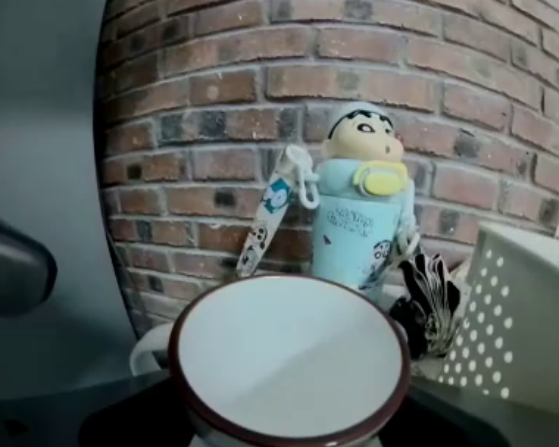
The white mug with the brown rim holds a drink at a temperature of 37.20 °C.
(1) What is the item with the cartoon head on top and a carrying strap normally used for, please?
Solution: Holding and carrying drinks
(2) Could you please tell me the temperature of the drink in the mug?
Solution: The drink in the mug is at 37.20 °C.
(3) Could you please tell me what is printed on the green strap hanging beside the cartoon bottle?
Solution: The strap is actually white rather than green, and it has cartoon designs printed on it.
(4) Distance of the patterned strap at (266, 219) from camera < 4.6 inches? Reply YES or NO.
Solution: NO.
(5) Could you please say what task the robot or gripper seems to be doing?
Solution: It seems to be handling the white cup with the brown rim, possibly to pick it up or place it.
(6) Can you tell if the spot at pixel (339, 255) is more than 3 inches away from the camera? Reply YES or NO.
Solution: YES.
